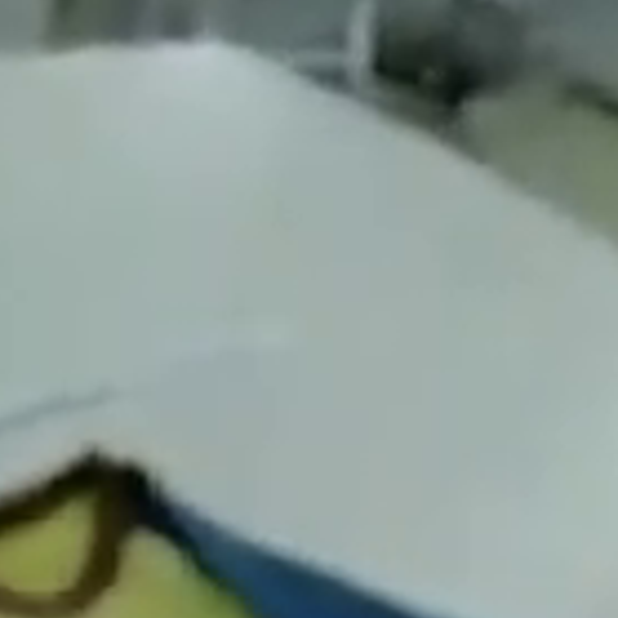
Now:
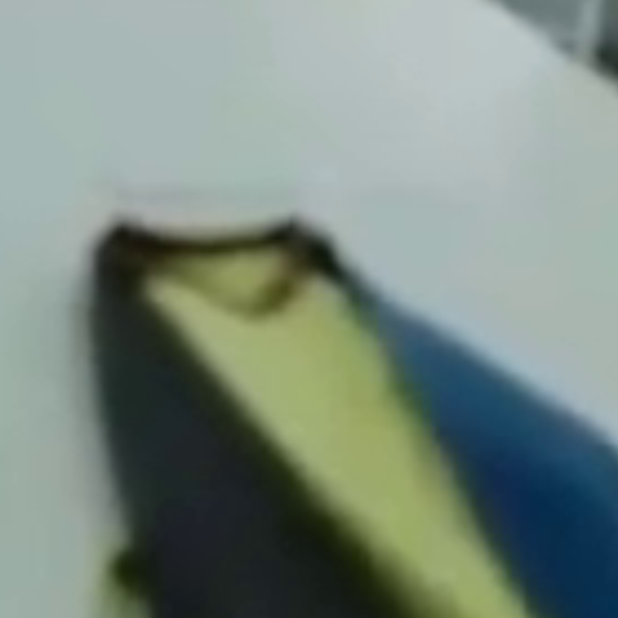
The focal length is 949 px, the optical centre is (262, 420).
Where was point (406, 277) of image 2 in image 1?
[245, 491]
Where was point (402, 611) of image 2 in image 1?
out of view
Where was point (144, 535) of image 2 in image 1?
out of view
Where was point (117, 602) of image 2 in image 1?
out of view
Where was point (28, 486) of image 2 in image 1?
out of view
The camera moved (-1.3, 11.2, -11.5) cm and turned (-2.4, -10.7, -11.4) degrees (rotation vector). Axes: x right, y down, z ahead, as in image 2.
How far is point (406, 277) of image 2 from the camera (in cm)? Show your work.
In image 1: (245, 491)
Lens distortion: small
Corrected for the turn = (245, 491) rotated by (2.4, 10.7, 11.4) degrees = (412, 465)
Disparity in y = 465 - 277 = 188 px
Pixels from centre = 465 - 420 = 45 px
Depth = (focal length * move down - pixels from centre * move ahead) / disparity = (949 * 11.2 - 45 * (-11.5)) / 188 = (10628.8 - (-517.5)) / 188 = 11146.3 / 188 = 59.3 cm
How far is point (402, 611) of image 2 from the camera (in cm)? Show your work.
In image 1: out of view, so can't triangulate
Estimated depth ~ 37.1 cm
